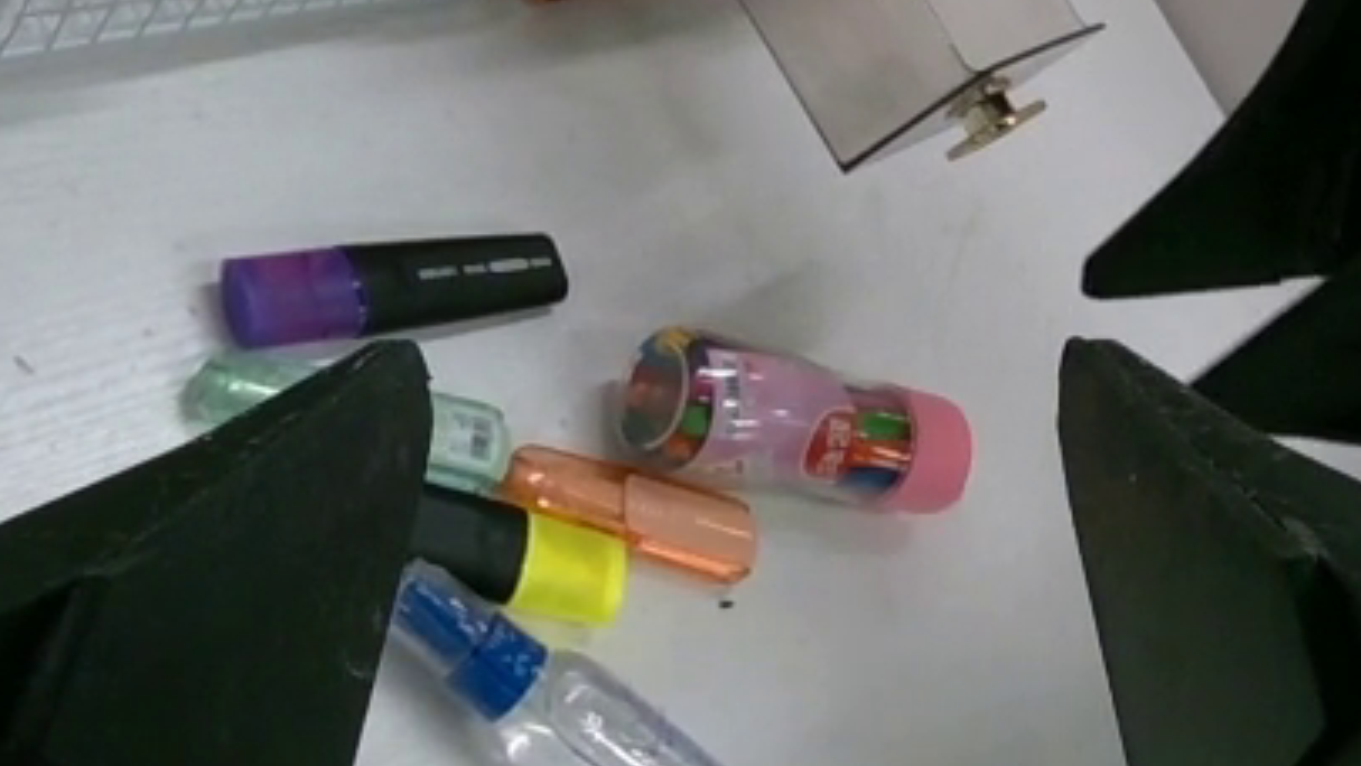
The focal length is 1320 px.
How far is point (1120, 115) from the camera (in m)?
0.726
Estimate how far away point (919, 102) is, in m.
0.405
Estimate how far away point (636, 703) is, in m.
0.345
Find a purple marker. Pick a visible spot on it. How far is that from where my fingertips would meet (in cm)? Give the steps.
Where the fingertips would meet: pixel (733, 367), depth: about 14.9 cm
Purple marker: pixel (347, 290), depth: about 35.8 cm
Forward = object depth - fingertip depth = 35.8 - 14.9 = 20.9 cm
Right of the fingertips: about -11.4 cm
Down from the fingertips: about 0.2 cm
Distance = sqrt(forward^2 + right^2 + down^2) = sqrt(20.9^2 + (-11.4)^2 + 0.2^2) = 23.8 cm
